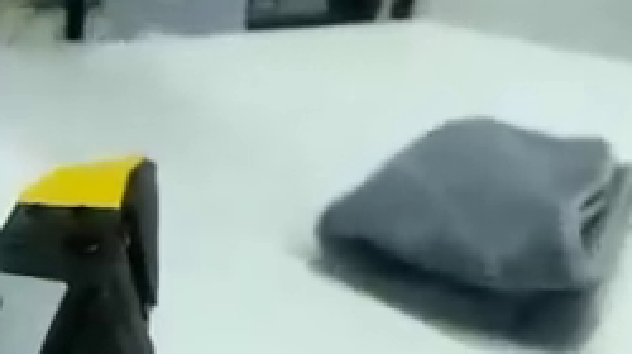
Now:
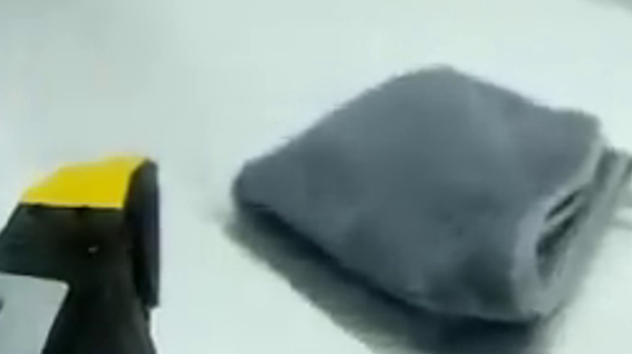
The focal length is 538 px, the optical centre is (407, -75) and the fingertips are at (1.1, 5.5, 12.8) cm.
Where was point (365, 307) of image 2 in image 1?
[441, 310]
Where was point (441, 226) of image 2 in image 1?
[501, 223]
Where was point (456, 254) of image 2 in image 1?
[518, 242]
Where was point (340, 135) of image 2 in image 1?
[404, 170]
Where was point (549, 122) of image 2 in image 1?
[568, 148]
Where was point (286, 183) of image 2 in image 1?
[367, 211]
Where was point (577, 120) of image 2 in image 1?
[591, 144]
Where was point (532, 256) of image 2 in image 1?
[577, 236]
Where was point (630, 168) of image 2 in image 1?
out of view
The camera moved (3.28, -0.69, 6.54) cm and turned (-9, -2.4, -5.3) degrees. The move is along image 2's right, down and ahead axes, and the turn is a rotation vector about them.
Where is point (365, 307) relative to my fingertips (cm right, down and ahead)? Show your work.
Same point in image 1: (441, 310)
Lens distortion: significant, but it mostly cancels in the depth
With the camera's turn undone = (441, 310) rotated by (9, 2.4, 5.3) degrees = (431, 197)
Parallax in y = 197 - 307 = -110 px
Pixels from centre = 197 - (-75) = 272 px
Depth = (focal length * move down - pixels from centre * move ahead) / parallax = (538 * (-0.69) - 272 * 6.54) / (-110) = (-371.22 - 1778.88) / (-110) = -2150.1 / (-110) = 19.5 cm
Right of the camera ≈ -1.9 cm
Down from the camera ≈ 17.0 cm
Offset = (right, down, depth) - fingertips = (-1.9, 17.0, 19.5) - (1.1, 5.5, 12.8) = (-3.0, 11.5, 6.7) cm
Between the fingers? no
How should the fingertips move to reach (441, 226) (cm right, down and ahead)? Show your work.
Same point in image 1: (501, 223)
Lens distortion: too large to triangulate
Estimated depth ≈ 20.9 cm
Right of the camera ≈ 1.5 cm
Down from the camera ≈ 13.2 cm
Offset = (right, down, depth) - fingertips = (1.5, 13.2, 20.9) - (1.1, 5.5, 12.8) = (0.4, 7.7, 8.1) cm
Between the fingers? no
